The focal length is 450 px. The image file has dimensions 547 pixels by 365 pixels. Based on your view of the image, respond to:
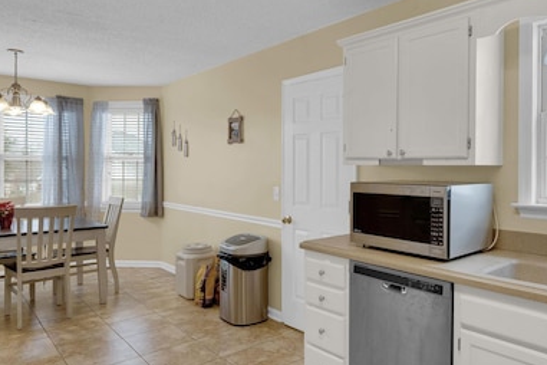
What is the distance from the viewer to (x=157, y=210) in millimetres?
5986

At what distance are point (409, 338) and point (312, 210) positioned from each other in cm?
162

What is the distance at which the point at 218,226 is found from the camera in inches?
190

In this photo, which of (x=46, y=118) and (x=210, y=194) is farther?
(x=46, y=118)

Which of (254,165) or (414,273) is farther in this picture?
(254,165)

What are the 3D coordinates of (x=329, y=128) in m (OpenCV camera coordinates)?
(0.44, -0.41, 3.37)

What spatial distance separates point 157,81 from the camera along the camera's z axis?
18.9ft

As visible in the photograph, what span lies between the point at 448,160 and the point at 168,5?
84.2 inches

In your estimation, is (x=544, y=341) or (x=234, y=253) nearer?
(x=544, y=341)

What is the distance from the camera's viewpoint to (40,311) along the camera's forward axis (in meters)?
4.43

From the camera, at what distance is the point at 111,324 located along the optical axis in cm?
403

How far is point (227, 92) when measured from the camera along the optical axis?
4.68 m

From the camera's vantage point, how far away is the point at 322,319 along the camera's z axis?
2.55m

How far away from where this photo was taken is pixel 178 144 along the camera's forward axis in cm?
570

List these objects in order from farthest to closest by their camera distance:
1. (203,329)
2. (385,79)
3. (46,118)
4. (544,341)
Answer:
(46,118), (203,329), (385,79), (544,341)

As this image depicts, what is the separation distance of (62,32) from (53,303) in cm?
254

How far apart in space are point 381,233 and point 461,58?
999 millimetres

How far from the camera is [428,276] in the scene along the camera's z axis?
6.40 ft

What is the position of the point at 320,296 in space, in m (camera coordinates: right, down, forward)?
(0.28, 0.65, 2.54)

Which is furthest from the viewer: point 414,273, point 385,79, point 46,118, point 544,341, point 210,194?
point 46,118

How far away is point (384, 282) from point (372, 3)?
185cm

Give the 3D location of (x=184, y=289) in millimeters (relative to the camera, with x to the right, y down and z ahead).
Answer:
(-869, 1076, 4681)

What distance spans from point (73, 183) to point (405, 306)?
5016mm
